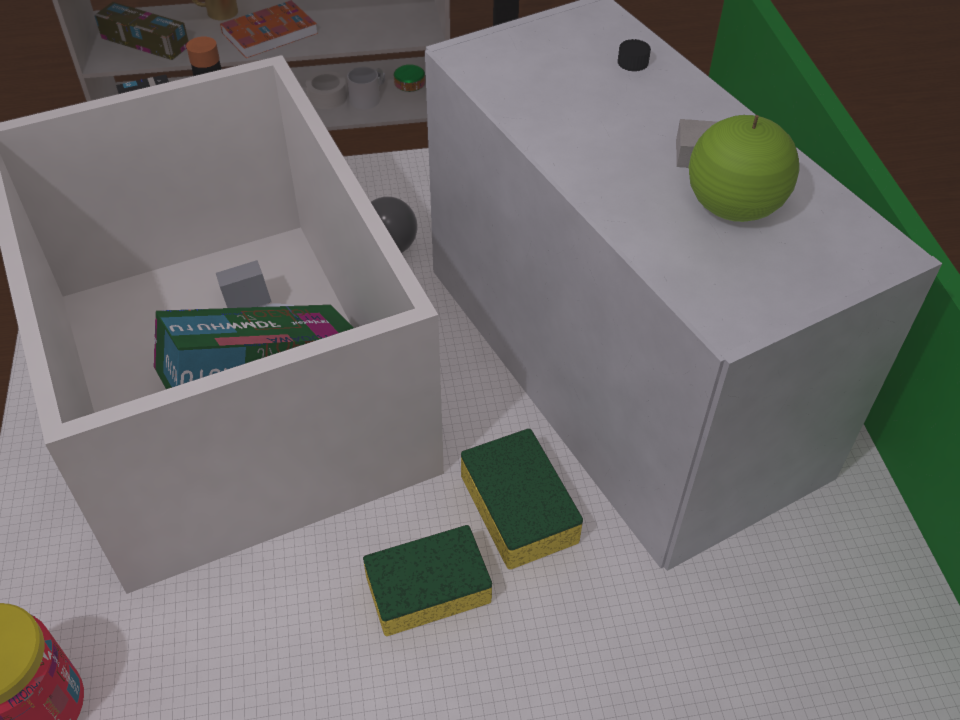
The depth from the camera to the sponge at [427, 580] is 84.2cm.
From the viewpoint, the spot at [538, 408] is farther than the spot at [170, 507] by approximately 19.3cm.
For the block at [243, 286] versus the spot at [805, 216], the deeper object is the block at [243, 286].
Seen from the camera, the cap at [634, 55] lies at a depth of 88.9cm.
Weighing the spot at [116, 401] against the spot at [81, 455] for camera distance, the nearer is the spot at [81, 455].
